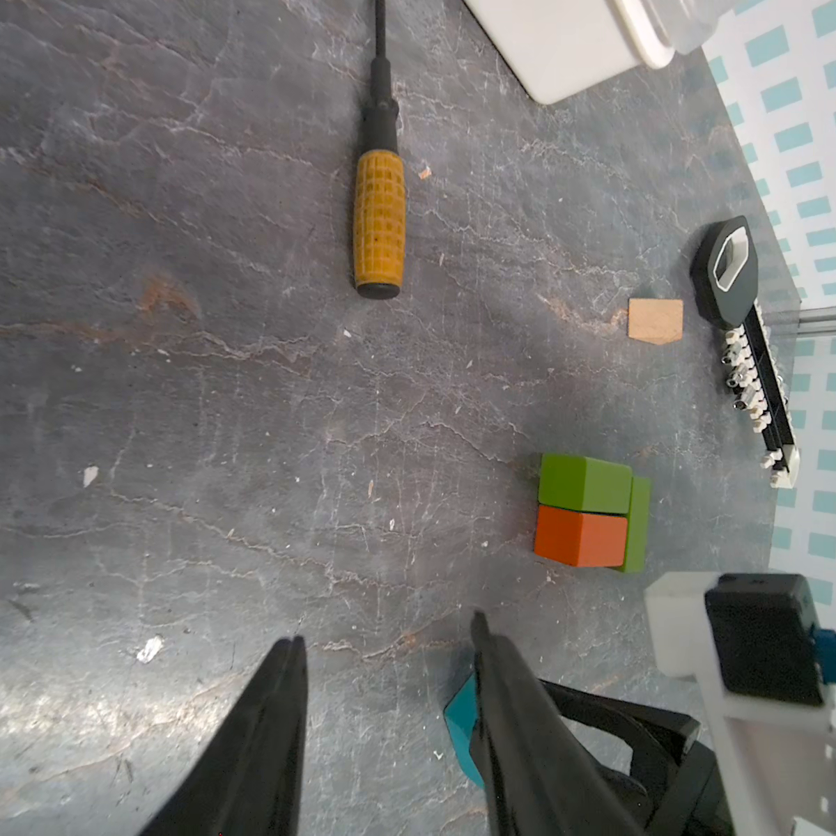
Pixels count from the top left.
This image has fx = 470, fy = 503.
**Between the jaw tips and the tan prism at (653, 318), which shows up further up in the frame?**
the tan prism at (653, 318)

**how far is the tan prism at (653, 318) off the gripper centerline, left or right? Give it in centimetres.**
right: 21.0 cm

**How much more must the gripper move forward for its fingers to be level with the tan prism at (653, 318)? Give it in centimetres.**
29.2 cm

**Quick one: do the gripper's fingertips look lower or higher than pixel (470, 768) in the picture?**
higher

